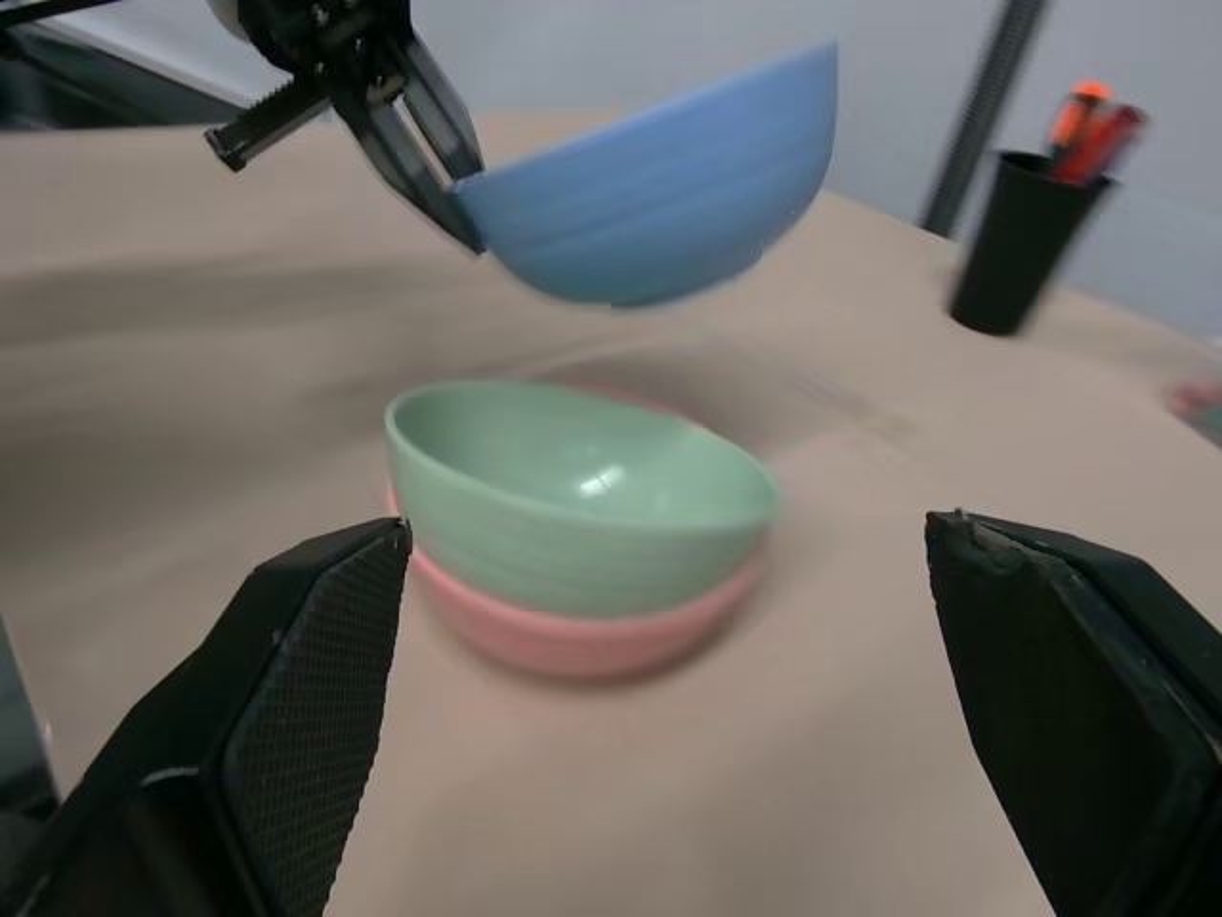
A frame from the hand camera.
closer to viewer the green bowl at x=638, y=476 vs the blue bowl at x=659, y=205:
blue bowl
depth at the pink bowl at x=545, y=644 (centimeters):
22.4
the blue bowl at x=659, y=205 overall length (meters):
0.127
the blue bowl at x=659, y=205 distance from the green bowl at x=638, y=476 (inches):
4.4
